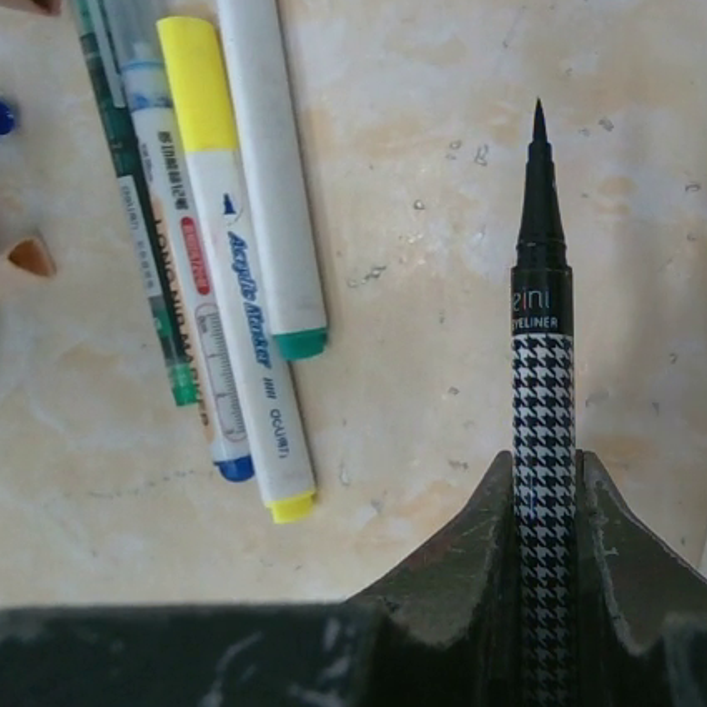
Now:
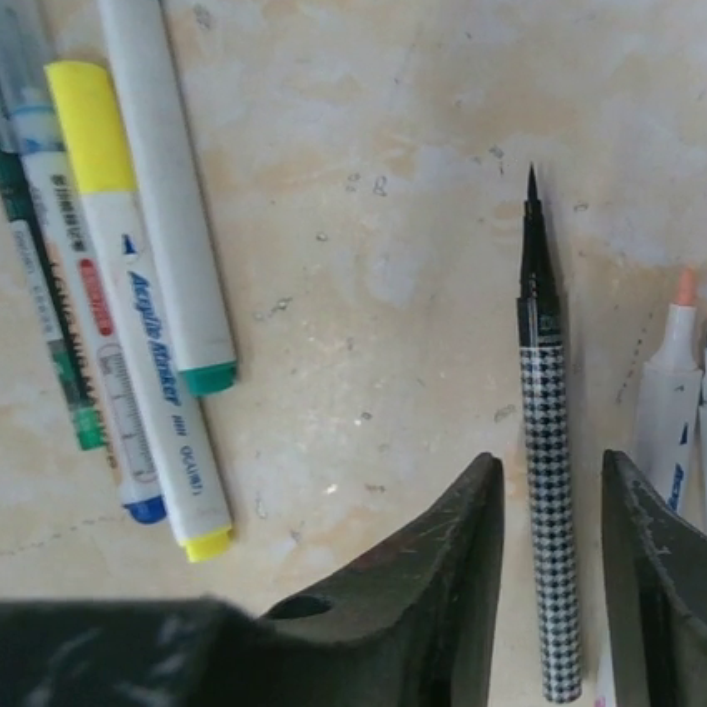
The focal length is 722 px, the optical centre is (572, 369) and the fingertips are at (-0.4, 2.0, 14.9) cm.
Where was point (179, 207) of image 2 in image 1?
[278, 168]
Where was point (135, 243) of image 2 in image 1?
[235, 203]
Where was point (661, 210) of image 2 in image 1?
out of view
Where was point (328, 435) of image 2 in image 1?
[414, 407]
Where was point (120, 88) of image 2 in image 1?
[227, 45]
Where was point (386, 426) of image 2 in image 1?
[473, 403]
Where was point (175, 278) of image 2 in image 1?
[271, 241]
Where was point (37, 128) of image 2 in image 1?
[146, 84]
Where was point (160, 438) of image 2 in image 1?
[251, 399]
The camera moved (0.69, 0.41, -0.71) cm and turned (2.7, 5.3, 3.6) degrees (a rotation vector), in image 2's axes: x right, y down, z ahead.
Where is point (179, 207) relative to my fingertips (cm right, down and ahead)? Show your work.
Same point in image 1: (278, 168)
Lens distortion: small
Corrected for the turn = (278, 168) rotated by (-2.7, -5.3, -3.6) degrees = (189, 218)
Shift in y = 218 - 207 = 11 px
Pixels from centre = 218 - 369 = -151 px
Depth = (focal length * move down - pixels from centre * move ahead) / shift = (722 * 0.41 - (-151) * (-0.71)) / 11 = (296.02 - 107.21) / 11 = 188.81 / 11 = 17.2 cm
Right of the camera = (x - centre x) * depth / focal length = (179 - 572) * 17.2 / 722 = -9.4 cm
Down from the camera = (y - centre y) * depth / focal length = (207 - 369) * 17.2 / 722 = -3.9 cm
Offset = (right, down, depth) - fingertips = (-9.4, -3.9, 17.2) - (-0.4, 2.0, 14.9) = (-9.0, -5.9, 2.3) cm
Between the fingers? no
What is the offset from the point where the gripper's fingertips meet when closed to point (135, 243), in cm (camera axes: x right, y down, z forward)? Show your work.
Same point in image 1: (235, 203)
Lens distortion: small
Corrected for the turn = (235, 203) rotated by (-2.7, -5.3, -3.6) degrees = (144, 256)
Shift in y = 256 - 243 = 13 px
Pixels from centre = 256 - 369 = -113 px
Depth = (focal length * move down - pixels from centre * move ahead) / shift = (722 * 0.41 - (-113) * (-0.71)) / 13 = (296.02 - 80.23) / 13 = 215.79 / 13 = 16.6 cm
Right of the camera ≈ -10.2 cm
Down from the camera ≈ -2.9 cm
Offset = (right, down, depth) - fingertips = (-10.2, -2.9, 16.6) - (-0.4, 2.0, 14.9) = (-9.8, -4.9, 1.7) cm
Between the fingers? no
